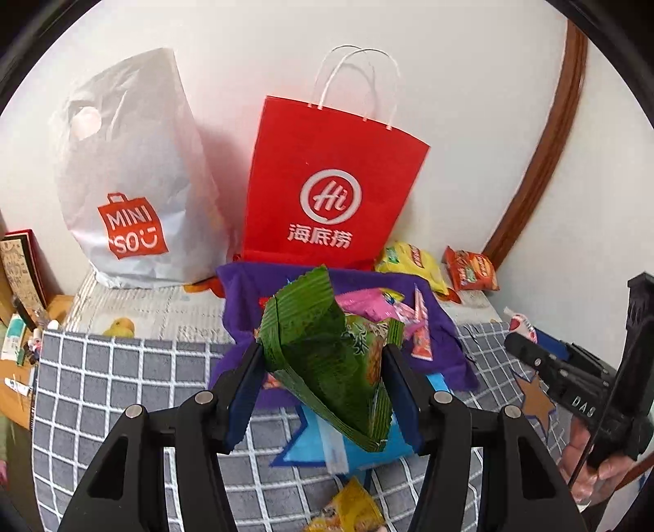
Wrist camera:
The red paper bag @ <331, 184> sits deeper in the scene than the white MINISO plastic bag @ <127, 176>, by 13 centimetres.
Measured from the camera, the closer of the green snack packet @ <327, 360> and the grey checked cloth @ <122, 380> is the green snack packet.
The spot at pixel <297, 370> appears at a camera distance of 9 centimetres.
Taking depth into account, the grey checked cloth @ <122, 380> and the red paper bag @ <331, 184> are 37 centimetres apart.
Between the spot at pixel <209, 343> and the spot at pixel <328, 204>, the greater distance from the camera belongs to the spot at pixel <328, 204>.
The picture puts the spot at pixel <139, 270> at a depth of 29 centimetres.
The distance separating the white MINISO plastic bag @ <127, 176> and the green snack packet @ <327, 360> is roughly 28 centimetres.
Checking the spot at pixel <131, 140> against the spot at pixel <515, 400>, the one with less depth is the spot at pixel <131, 140>.
